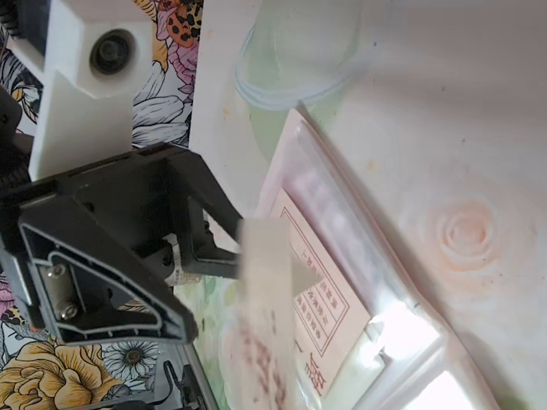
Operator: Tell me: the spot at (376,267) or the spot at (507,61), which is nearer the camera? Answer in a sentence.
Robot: In the comparison between the spot at (376,267) and the spot at (507,61), the closer to the camera is the spot at (507,61).
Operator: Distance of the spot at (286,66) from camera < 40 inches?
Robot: Yes.
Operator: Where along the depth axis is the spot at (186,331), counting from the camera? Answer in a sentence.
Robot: Along the camera's viewing axis, the spot at (186,331) is 6.1 inches out.
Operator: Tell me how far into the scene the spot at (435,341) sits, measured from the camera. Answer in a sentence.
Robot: The spot at (435,341) lies at roughly 8.7 inches from the camera.
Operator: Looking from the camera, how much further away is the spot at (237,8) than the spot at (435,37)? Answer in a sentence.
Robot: The spot at (237,8) is more remote from the camera than the spot at (435,37) by 10.3 inches.
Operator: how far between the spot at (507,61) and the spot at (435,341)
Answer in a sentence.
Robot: As the crow flies, the spot at (507,61) to the spot at (435,341) is 5.8 inches.
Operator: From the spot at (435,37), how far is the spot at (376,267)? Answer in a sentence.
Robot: Taking depth into account, the spot at (435,37) and the spot at (376,267) are 5.4 inches apart.
